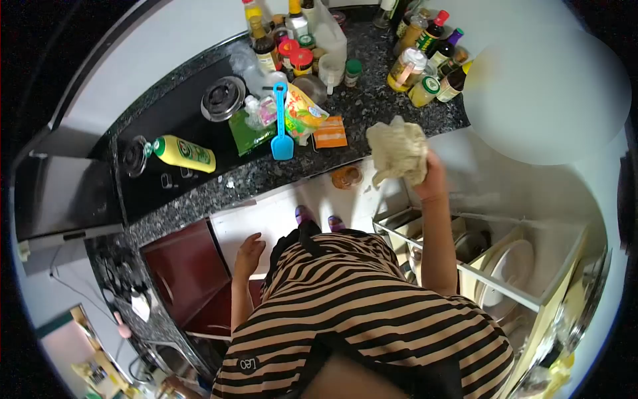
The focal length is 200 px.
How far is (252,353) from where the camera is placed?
0.190m

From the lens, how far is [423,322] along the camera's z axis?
0.555 ft

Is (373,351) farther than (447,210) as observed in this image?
No

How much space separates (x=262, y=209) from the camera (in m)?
1.352

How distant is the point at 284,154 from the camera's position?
1.883 feet

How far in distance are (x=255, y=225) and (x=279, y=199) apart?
0.244m

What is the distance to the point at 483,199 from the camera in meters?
0.865

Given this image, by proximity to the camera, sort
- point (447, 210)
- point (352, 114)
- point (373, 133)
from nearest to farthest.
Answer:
1. point (447, 210)
2. point (373, 133)
3. point (352, 114)

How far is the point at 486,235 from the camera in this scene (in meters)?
0.627

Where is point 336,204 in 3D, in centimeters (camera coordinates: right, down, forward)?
(10.6, 0.8, 142.4)

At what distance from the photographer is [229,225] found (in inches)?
54.78

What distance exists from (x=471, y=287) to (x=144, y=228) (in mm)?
1169

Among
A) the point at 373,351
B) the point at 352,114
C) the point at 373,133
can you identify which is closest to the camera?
the point at 373,351

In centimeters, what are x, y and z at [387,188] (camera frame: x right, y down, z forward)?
(47.1, -10.5, 138.8)

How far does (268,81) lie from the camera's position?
50.0cm

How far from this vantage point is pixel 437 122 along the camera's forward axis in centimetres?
58.3

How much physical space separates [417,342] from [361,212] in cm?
130.9

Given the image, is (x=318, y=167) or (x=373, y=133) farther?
(x=318, y=167)

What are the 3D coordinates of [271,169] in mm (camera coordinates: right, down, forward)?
(-147, -99, 586)

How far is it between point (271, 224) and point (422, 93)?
1.168 m

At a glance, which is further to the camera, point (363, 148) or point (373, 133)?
point (363, 148)

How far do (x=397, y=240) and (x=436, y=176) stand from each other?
790mm

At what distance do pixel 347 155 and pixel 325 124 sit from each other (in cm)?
11.0
